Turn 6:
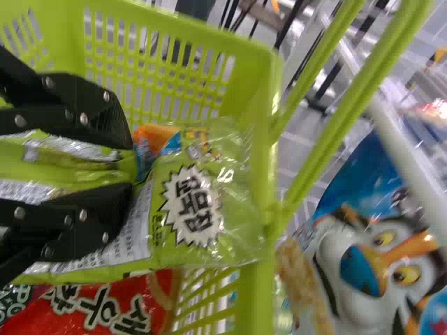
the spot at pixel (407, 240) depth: 26.6 cm.
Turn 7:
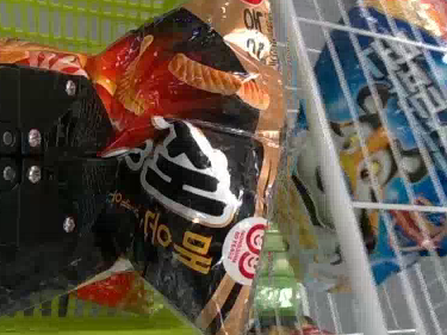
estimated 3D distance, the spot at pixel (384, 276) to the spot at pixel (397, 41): 24.2 cm.
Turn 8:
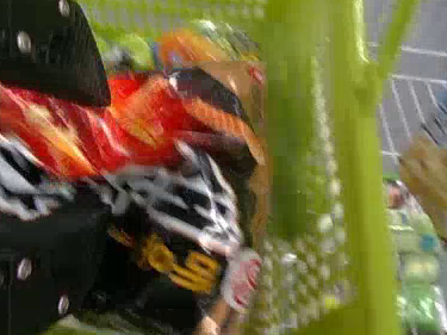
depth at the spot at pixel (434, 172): 41.1 cm.
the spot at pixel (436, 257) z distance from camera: 63.6 cm.
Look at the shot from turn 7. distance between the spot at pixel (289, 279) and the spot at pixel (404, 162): 40.3 cm.
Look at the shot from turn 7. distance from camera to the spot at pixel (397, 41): 40.2 cm.
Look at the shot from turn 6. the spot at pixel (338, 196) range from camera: 35.3 cm.
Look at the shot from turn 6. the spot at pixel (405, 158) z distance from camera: 13.4 cm.
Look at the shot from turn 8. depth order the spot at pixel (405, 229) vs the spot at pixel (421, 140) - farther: The spot at pixel (405, 229).
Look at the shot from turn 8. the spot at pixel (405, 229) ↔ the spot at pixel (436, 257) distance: 6.0 cm.
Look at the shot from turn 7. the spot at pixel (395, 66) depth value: 43.8 cm.
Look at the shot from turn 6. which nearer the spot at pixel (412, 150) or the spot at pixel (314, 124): The spot at pixel (412, 150).
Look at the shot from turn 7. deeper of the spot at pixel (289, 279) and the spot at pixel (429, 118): The spot at pixel (289, 279).
